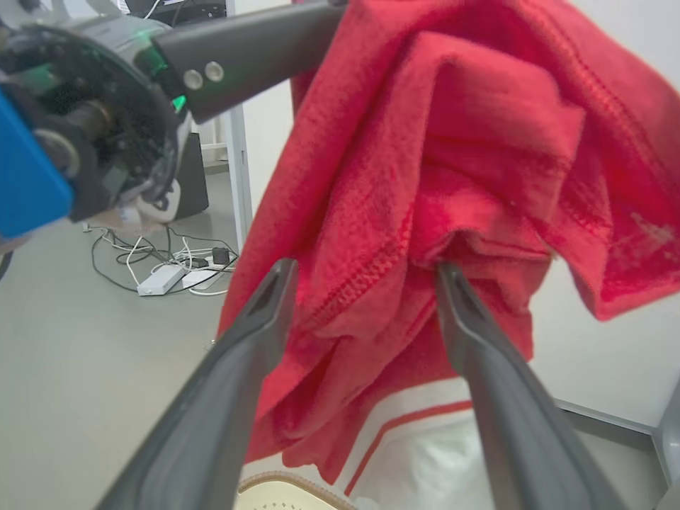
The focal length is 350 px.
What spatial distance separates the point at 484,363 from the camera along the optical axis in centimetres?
7.1

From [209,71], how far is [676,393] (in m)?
0.830

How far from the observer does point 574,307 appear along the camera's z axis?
59.3cm

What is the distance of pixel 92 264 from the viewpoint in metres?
1.515

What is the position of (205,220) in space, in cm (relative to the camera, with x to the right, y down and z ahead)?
(-75.3, -19.4, 202.0)

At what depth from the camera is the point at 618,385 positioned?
1.964ft

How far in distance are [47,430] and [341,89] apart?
986mm

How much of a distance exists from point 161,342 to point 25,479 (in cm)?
41.4

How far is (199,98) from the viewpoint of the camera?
10.0 cm

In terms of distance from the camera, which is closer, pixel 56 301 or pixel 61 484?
pixel 61 484

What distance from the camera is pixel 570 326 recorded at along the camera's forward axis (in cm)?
60.9

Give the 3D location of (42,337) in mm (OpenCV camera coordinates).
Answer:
(-870, 241, 1056)

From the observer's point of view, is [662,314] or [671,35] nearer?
[671,35]

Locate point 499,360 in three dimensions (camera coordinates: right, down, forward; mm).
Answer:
(33, 22, 70)

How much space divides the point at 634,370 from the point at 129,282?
1.519 m

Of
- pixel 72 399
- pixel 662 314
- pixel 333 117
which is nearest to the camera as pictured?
pixel 333 117

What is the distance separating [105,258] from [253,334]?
1.774 m

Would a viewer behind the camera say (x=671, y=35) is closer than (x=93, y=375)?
Yes

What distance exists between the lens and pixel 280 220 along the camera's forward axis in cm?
10.6

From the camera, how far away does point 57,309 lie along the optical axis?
1189 mm

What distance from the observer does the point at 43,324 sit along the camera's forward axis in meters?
1.116

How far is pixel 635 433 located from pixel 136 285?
1545 millimetres

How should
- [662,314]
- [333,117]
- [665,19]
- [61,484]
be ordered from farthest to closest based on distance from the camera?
[61,484] > [662,314] > [665,19] > [333,117]
